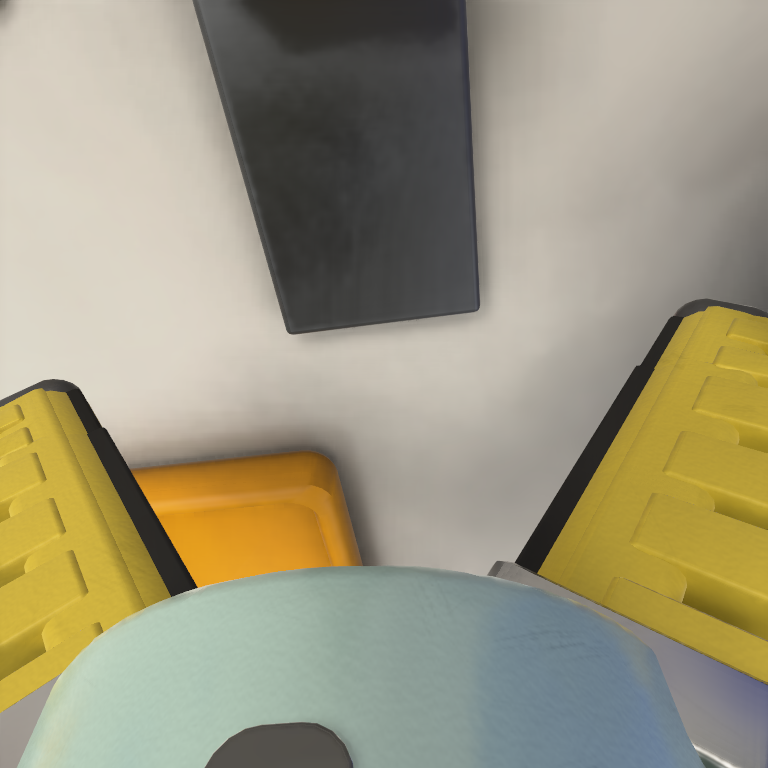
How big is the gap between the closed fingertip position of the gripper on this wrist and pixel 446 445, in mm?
90

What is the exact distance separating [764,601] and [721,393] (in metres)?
0.03

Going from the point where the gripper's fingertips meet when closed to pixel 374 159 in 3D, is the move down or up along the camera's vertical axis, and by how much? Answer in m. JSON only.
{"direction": "up", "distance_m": 0.057}

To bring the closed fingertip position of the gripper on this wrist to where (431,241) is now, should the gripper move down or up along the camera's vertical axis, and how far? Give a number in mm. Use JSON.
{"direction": "up", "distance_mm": 41}

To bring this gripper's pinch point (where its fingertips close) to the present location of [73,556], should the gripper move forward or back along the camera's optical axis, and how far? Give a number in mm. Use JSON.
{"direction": "back", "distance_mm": 45}

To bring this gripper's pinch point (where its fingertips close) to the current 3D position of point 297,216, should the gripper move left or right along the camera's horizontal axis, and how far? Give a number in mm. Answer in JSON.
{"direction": "left", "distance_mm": 20}

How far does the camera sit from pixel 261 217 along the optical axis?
0.14 meters

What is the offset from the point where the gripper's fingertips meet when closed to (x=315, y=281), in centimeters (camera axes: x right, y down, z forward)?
(-1.6, -3.1, 3.5)

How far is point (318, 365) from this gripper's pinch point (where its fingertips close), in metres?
0.07

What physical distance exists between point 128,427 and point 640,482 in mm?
175

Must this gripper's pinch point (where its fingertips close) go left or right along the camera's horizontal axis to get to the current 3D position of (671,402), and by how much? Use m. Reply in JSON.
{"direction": "right", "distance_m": 0.043}

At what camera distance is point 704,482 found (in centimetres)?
6.8

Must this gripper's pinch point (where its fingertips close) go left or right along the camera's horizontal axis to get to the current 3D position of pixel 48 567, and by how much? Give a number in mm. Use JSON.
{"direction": "left", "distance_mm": 40}

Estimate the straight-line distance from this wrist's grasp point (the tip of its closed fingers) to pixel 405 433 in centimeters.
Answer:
8.3

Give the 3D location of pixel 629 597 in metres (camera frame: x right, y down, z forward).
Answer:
(0.025, 0.022, 0.058)

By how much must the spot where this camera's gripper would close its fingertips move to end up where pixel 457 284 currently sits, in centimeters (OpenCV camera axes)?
(2.2, -3.1, 3.6)

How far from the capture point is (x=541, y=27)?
5.02 inches

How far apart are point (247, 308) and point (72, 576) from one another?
11.0 centimetres

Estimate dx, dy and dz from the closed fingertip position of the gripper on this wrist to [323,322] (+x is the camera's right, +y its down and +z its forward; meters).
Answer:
(-0.015, -0.021, 0.043)

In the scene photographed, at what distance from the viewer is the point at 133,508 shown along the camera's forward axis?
0.08m
